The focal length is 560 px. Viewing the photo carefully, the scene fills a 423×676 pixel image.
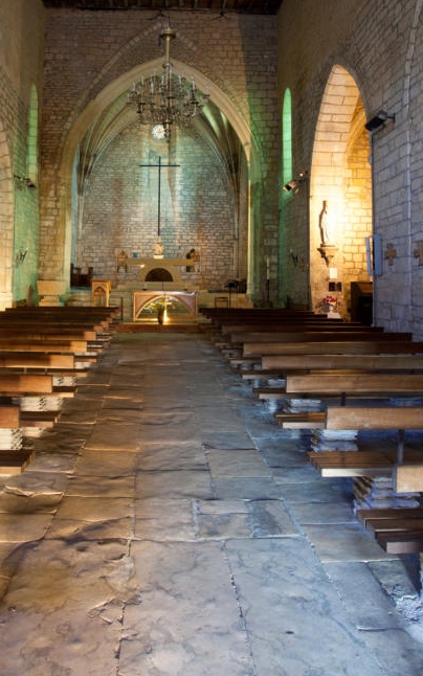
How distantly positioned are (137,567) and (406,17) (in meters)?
6.56

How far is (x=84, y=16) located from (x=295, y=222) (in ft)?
23.1

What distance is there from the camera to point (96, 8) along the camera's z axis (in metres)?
12.2

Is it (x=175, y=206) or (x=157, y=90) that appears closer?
(x=157, y=90)

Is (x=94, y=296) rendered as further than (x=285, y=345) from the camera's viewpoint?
Yes

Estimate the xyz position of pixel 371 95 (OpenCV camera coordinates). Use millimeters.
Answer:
(2159, -3292, 7482)

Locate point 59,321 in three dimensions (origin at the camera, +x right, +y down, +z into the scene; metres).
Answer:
(-2.03, -0.23, 7.39)

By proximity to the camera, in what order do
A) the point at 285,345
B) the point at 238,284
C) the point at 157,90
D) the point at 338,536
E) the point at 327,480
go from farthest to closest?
the point at 238,284, the point at 157,90, the point at 285,345, the point at 327,480, the point at 338,536

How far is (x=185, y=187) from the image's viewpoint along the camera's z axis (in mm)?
20332

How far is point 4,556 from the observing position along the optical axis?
7.50ft

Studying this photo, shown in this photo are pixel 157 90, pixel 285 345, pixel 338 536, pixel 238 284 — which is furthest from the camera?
pixel 238 284

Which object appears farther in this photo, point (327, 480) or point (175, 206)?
point (175, 206)

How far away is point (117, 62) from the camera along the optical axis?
41.0 ft

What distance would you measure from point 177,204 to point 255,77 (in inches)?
318

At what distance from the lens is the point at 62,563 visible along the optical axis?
2.24 metres

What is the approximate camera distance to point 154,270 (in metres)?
16.7

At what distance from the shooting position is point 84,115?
1254 cm

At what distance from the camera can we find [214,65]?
12.5 meters

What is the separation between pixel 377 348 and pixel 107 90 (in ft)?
34.3

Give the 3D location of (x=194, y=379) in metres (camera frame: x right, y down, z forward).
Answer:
(-0.20, 0.43, 6.26)

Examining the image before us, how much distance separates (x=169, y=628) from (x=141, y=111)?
1066cm

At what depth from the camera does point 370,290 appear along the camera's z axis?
10.5 m

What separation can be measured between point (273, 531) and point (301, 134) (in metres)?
9.73
